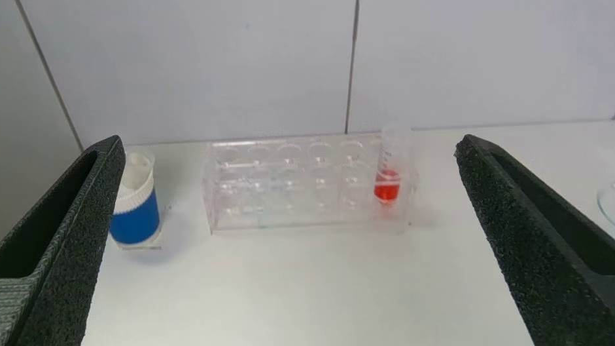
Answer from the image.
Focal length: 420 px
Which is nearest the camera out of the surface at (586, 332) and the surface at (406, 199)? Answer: the surface at (586, 332)
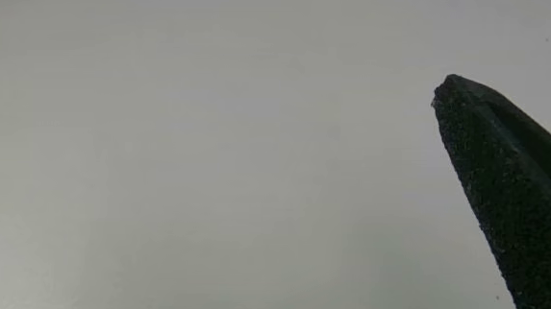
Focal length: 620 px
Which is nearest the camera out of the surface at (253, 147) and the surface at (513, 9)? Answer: the surface at (253, 147)
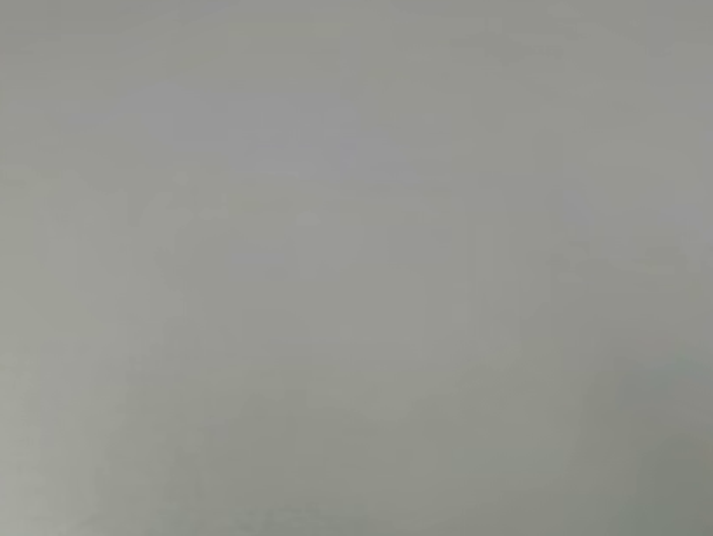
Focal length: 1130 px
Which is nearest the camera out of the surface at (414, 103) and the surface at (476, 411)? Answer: the surface at (476, 411)
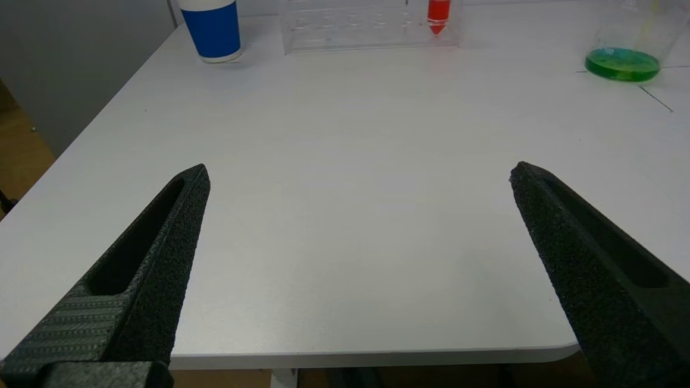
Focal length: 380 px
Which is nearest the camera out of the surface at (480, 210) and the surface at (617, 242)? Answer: the surface at (617, 242)
